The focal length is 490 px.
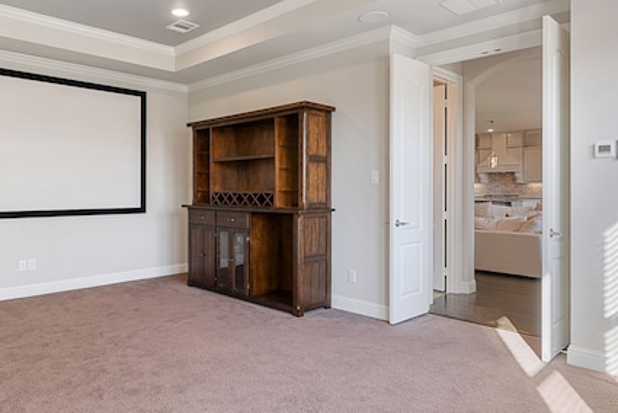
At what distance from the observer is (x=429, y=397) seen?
9.30 ft

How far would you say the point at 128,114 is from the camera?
18.8 ft

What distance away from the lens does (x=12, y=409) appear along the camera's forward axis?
2408mm

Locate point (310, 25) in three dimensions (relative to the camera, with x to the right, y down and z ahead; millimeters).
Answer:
(1, -1552, 4175)

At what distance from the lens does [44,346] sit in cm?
336

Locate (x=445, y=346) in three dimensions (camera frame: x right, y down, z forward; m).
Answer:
(0.99, 1.04, 3.76)

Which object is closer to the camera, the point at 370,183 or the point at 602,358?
the point at 602,358

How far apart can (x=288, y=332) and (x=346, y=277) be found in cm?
105

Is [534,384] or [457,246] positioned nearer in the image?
[534,384]

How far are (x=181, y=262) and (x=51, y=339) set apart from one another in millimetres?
2933

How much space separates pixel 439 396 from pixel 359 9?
2.80 metres

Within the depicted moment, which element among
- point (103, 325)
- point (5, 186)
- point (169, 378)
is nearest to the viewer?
point (169, 378)

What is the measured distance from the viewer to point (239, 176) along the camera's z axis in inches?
229

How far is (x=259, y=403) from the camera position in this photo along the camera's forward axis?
2645 millimetres

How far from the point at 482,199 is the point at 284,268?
26.6 feet

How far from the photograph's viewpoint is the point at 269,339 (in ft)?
12.3

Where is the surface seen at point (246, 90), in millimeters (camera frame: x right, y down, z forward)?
(-749, -1365, 5665)

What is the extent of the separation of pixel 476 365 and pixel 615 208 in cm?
131

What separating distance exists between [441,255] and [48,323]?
4.14 meters

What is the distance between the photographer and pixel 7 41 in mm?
4246

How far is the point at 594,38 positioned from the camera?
10.9 ft

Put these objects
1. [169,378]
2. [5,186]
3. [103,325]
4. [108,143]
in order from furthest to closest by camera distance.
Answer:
[108,143] → [5,186] → [103,325] → [169,378]
